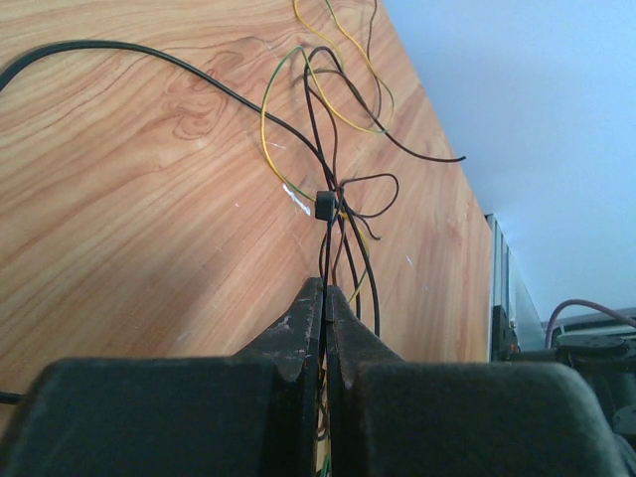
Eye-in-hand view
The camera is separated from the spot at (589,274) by 27.1 inches.
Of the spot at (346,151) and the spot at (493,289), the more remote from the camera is the spot at (493,289).
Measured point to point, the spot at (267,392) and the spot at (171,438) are 0.4 inches apart.
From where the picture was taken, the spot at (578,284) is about 27.9 inches away.
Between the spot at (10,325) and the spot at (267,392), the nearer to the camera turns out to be the spot at (267,392).
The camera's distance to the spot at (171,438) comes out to 1.2 inches.
